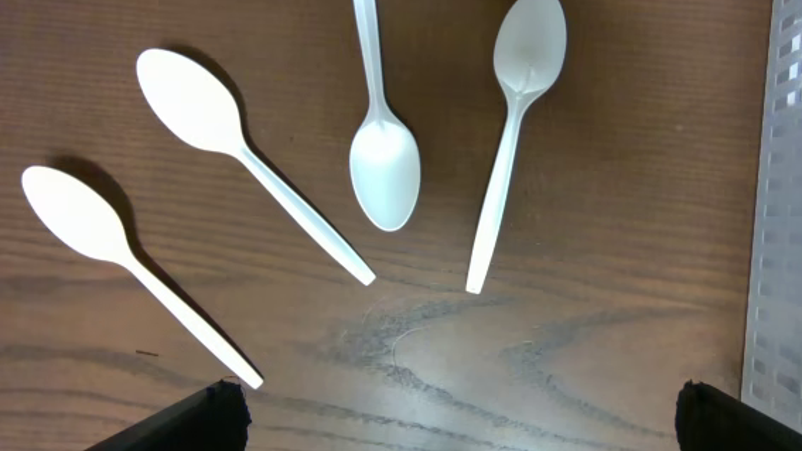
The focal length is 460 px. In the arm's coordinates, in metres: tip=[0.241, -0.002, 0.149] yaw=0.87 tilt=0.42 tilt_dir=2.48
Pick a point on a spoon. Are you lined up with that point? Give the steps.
Spoon: at (190, 101)
Spot straight below the gripper: (460, 296)
Offset right in the image ≈ -0.146 m
Offset up in the image ≈ 0.105 m
Image right, in the arm's axes = (cos(yaw), sin(yaw)) = (cos(0.87), sin(0.87)) = (0.645, 0.764)
Image up, in the arm's axes = (-sin(yaw), cos(yaw)) = (-0.764, 0.645)
Move = offset right · image right + offset up · image up = -0.146 · (0.645, 0.764) + 0.105 · (-0.764, 0.645) = (-0.174, -0.044) m
Goal = tip + move = (0.241, -0.002) + (-0.174, -0.044) = (0.067, -0.046) m
Length of the move = √((-0.174)² + (-0.044)²) = 0.179 m
Lined up (within 0.02 m)? 0.179 ≥ 0.02, so no
